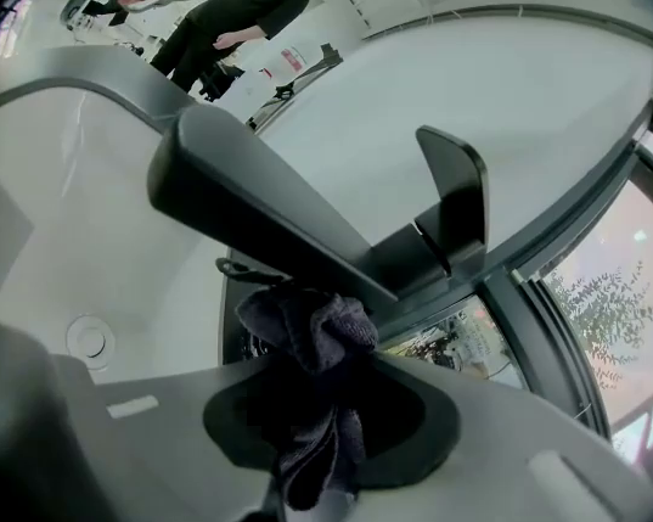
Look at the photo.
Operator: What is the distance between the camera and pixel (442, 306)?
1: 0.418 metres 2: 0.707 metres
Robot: 1
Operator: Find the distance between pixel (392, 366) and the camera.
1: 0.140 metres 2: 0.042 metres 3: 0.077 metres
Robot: 3
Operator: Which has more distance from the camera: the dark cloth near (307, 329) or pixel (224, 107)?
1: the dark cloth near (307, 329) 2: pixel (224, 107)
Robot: 2
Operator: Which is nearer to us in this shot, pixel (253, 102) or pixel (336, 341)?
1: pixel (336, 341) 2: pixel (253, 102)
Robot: 1
